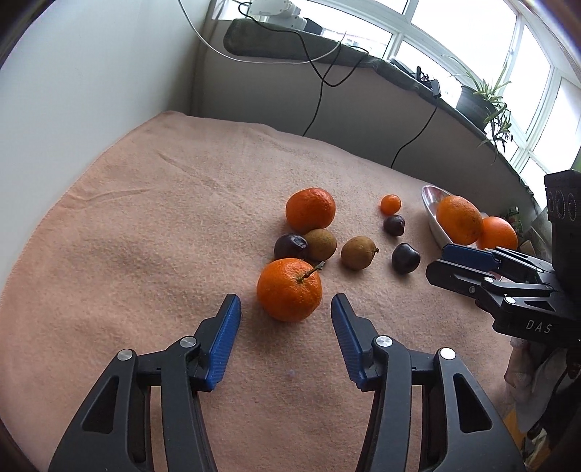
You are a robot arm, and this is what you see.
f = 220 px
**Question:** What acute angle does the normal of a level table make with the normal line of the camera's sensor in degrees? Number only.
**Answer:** 46

